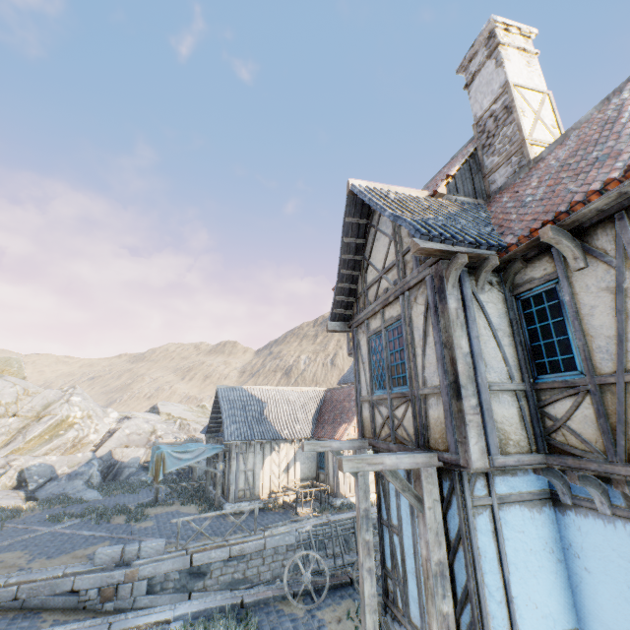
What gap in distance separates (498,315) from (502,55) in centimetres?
772

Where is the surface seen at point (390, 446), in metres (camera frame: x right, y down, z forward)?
(1.47, 2.57, 6.15)

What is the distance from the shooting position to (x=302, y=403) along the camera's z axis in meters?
21.0

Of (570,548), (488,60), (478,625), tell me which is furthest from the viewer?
(488,60)

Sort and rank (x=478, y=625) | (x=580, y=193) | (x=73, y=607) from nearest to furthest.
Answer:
(x=580, y=193) < (x=478, y=625) < (x=73, y=607)

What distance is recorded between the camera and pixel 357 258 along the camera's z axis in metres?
8.21

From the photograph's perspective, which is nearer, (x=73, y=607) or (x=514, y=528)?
(x=514, y=528)

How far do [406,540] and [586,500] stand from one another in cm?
305

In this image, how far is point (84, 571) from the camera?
10.0m

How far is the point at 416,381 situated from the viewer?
5391 millimetres

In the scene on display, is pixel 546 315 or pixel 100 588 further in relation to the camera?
pixel 100 588

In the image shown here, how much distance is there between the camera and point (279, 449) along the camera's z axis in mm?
18094

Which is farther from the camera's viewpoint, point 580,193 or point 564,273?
point 564,273

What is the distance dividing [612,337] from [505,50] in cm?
867

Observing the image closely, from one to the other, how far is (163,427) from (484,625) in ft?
105

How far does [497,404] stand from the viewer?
14.5ft

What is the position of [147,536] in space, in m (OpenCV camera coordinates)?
(-6.91, 9.14, 12.97)

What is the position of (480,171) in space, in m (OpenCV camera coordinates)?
(4.80, -4.14, 9.11)

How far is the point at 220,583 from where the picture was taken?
37.6 feet

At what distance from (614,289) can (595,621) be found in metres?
4.41

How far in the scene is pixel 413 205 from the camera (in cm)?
656

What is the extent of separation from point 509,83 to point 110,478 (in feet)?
104

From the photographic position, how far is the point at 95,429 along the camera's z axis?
86.0 ft
